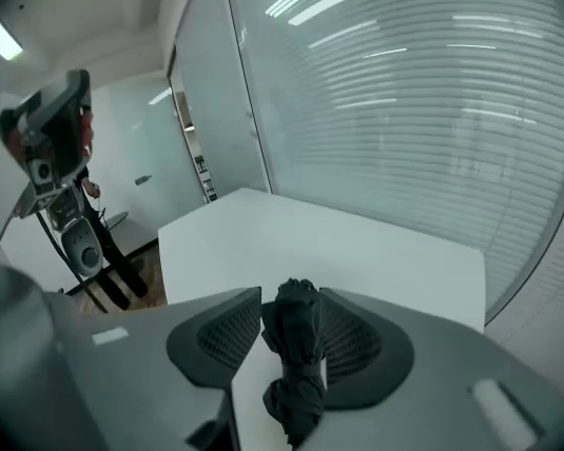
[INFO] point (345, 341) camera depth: 8.2 cm
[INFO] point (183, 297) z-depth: 37.5 cm
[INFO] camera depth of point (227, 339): 7.9 cm
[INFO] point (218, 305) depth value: 8.0 cm
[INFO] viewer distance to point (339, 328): 8.7 cm
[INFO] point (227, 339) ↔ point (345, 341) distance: 6.9 cm
